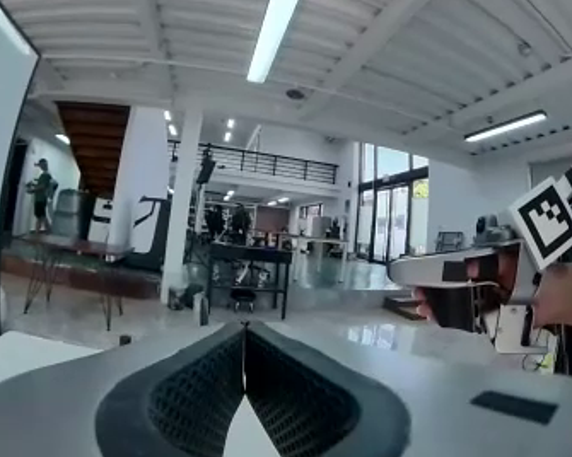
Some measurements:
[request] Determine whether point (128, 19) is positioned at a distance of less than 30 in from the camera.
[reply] No.
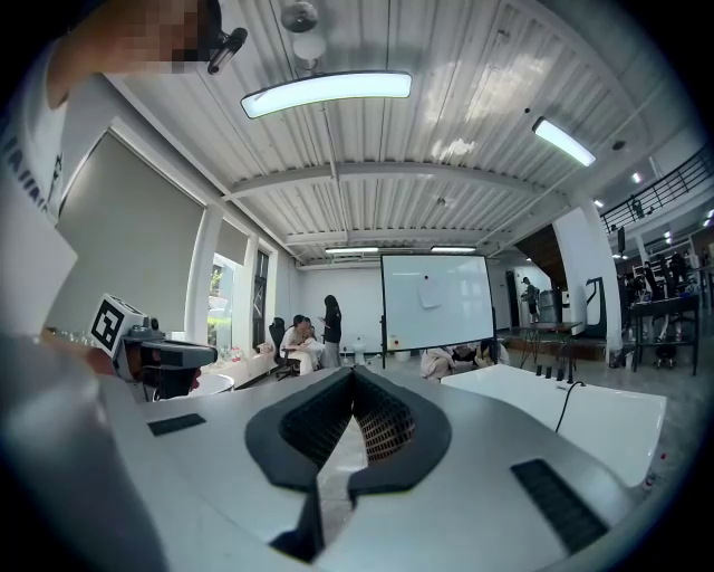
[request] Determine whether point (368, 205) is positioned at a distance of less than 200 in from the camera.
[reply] Yes.
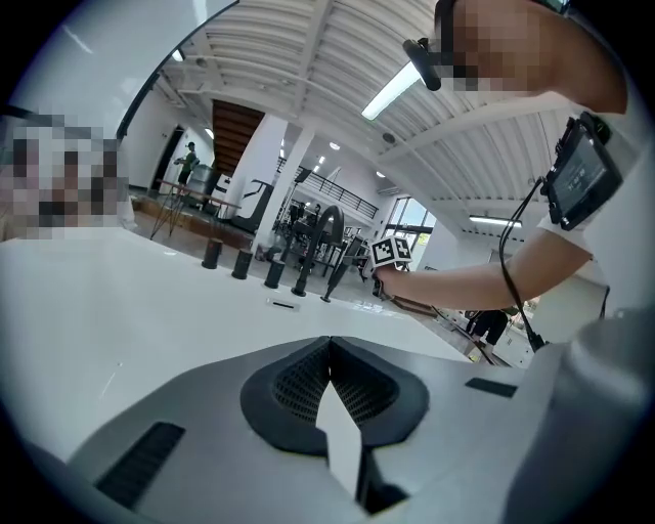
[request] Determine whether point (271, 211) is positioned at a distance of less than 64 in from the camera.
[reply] No.
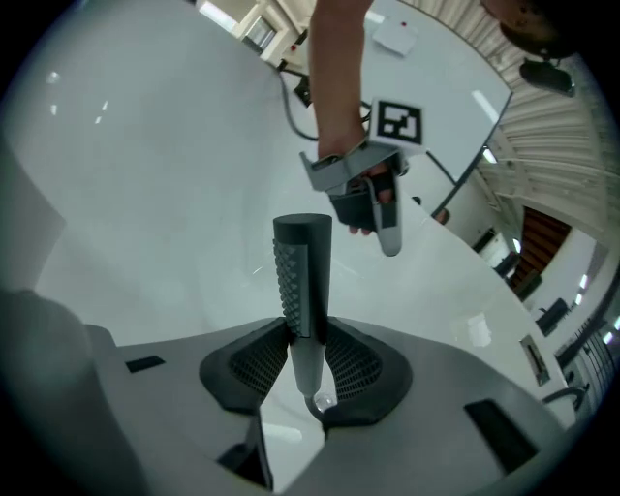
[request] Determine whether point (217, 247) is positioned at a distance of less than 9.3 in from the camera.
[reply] No.
